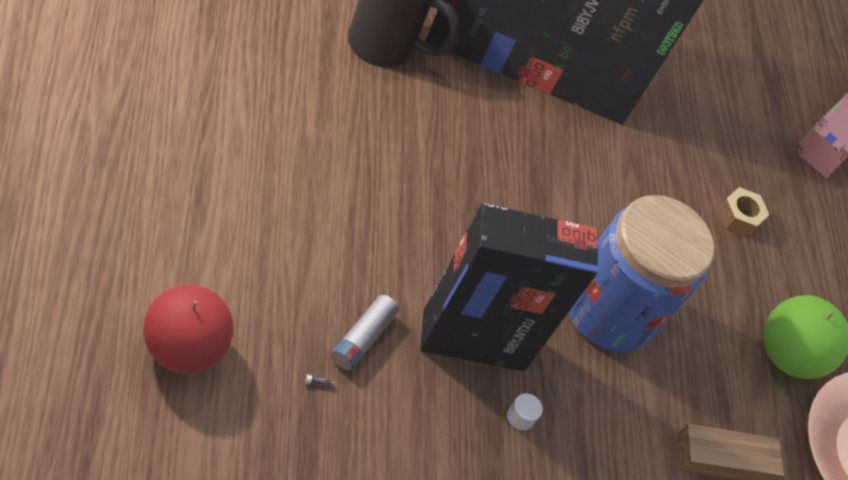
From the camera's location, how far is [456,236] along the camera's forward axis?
112.6cm

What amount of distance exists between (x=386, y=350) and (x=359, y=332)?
1.36 inches

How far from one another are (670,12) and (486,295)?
33.6cm

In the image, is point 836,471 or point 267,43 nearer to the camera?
point 836,471

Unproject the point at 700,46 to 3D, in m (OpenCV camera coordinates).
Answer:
(0.293, -0.205, 1.347)

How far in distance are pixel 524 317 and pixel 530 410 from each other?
8.3cm

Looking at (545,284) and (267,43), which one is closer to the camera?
(545,284)

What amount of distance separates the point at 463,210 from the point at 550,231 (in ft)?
0.68

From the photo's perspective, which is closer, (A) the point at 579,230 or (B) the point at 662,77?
(A) the point at 579,230

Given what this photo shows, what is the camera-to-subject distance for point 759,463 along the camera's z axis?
3.476ft

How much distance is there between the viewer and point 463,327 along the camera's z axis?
1015 millimetres

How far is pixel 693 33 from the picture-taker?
4.447 ft

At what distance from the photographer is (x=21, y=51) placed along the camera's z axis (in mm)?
1106

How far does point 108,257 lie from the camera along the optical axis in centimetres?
102.1

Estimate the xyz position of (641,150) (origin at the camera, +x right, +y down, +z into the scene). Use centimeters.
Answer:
(21.3, -8.8, 124.3)

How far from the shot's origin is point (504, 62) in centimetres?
123.3

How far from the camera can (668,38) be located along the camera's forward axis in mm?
1152

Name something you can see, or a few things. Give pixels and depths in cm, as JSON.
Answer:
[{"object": "nut", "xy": [748, 206], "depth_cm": 122.9}, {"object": "mug", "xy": [397, 30], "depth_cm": 116.7}]
